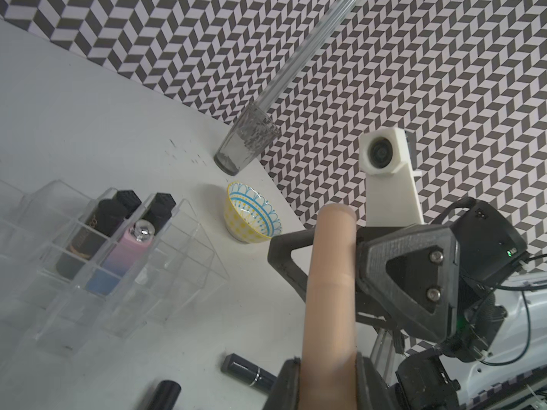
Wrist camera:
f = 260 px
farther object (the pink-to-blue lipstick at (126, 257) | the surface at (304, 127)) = The surface at (304, 127)
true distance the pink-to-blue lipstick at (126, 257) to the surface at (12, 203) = 12cm
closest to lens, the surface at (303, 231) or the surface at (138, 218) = The surface at (303, 231)
